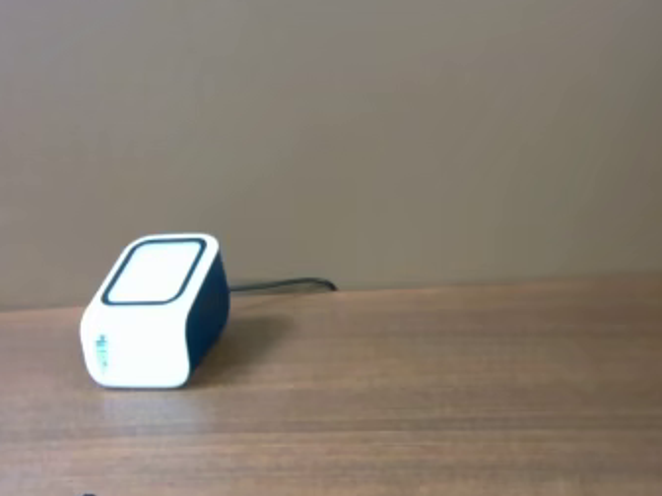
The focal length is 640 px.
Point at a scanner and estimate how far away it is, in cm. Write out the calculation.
Location: (154, 311)
Edges: (85, 311), (227, 311)
Apparent size = 227 − 85 = 142 px
True size ≈ 11.0 cm
Depth = focal length × true size / apparent size = 640 × 11.0 / 142 = 49.6 cm
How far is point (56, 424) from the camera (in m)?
0.473
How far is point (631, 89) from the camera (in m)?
0.551
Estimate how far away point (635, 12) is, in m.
0.523
